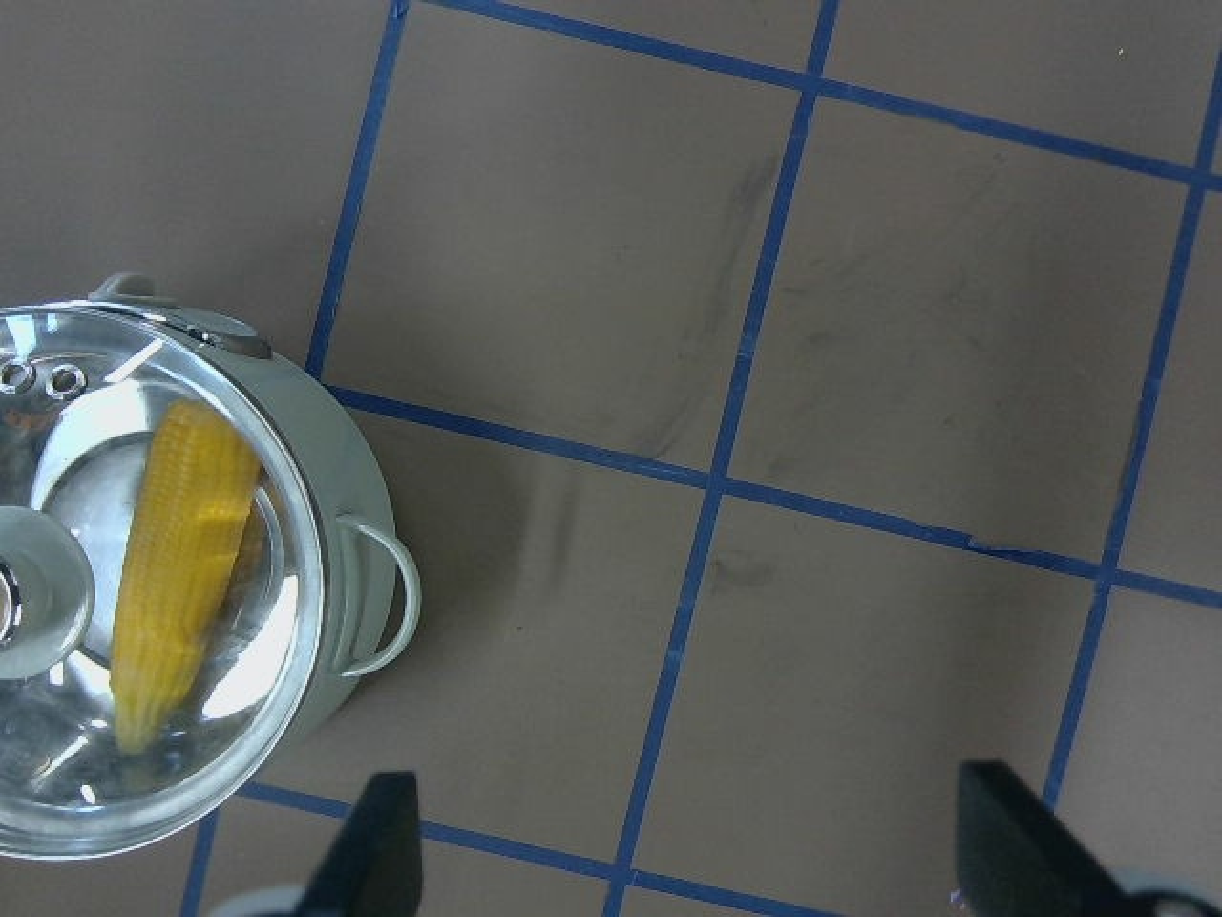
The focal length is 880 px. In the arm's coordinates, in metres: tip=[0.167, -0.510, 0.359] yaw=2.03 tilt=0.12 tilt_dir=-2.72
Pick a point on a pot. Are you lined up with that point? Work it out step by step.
Pot: at (100, 371)
Going straight down, the gripper lands at: (637, 572)
Offset right in the picture: about -0.244 m
Offset up in the picture: about 0.108 m
Picture right, in the arm's axes = (cos(yaw), sin(yaw)) = (cos(2.03), sin(2.03)) = (-0.443, 0.896)
Picture up, in the arm's axes = (-sin(yaw), cos(yaw)) = (-0.896, -0.443)
Move = offset right * picture right + offset up * picture up = -0.244 * (-0.443, 0.896) + 0.108 * (-0.896, -0.443) = (0.011, -0.266) m
Goal = tip + move = (0.167, -0.510) + (0.011, -0.266) = (0.178, -0.776) m
Length of the move = sqrt(0.011^2 + (-0.266)^2) = 0.266 m
Lined up (within 0.02 m)? 0.266 >= 0.02, so no
